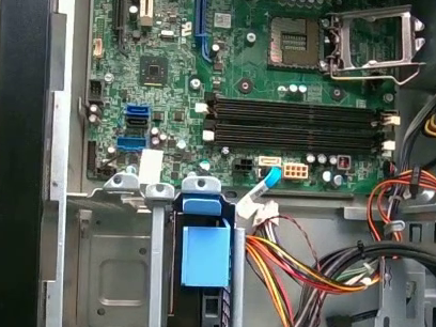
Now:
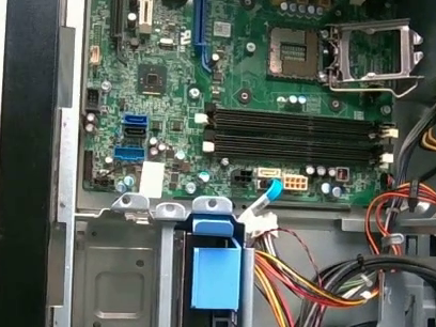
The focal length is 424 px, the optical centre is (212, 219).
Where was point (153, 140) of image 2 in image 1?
[154, 130]
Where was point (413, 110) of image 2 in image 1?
[416, 98]
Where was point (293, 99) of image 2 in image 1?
[293, 88]
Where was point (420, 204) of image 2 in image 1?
[425, 192]
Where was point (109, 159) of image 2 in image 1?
[112, 149]
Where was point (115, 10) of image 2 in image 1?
[117, 3]
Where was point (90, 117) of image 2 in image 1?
[93, 107]
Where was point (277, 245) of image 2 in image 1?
[278, 233]
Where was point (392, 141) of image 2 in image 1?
[395, 129]
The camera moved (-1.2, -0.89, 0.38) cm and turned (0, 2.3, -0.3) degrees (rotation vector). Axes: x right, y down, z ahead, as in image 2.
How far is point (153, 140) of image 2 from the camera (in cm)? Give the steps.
In image 1: (154, 130)
Lens distortion: small
Without the rotation = (154, 130) rotated by (0, -2.3, 0.3) degrees = (137, 129)
Shift in x = 137 − 153 = -16 px
Pixels from centre = 137 − 212 = -75 px
Depth = (focal length × move right − pixels from centre × move ahead) ÷ shift = (424 × (-1.2) − (-75) × 0.38) ÷ (-16) = (-508.8 − (-28.5)) ÷ (-16) = -480.3 ÷ (-16) = 30.0 cm
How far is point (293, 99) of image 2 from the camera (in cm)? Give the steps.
In image 1: (293, 88)
Lens distortion: small
Without the rotation = (293, 88) rotated by (0, -2.3, 0.3) degrees = (276, 89)
Shift in x = 276 − 293 = -17 px
Pixels from centre = 276 − 212 = 64 px
Depth = (focal length × move right − pixels from centre × move ahead) ÷ shift = (424 × (-1.2) − 64 × 0.38) ÷ (-17) = (-508.8 − 24.32) ÷ (-17) = -533.12 ÷ (-17) = 31.4 cm
